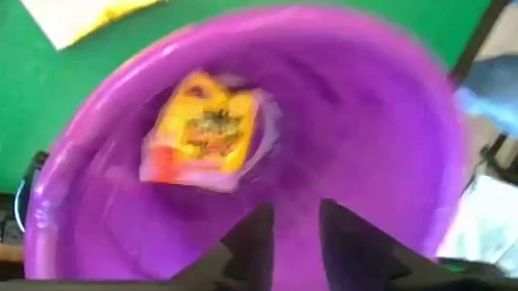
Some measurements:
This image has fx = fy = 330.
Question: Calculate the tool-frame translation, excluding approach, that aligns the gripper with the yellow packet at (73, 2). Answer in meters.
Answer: Left by 0.115 meters and up by 0.074 meters.

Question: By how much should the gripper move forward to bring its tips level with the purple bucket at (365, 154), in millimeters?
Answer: 60 millimeters.

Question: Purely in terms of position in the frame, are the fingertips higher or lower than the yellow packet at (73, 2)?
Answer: Lower.

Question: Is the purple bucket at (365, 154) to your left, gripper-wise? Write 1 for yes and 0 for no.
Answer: 0

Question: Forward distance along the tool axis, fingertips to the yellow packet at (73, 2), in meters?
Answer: 0.093 meters.

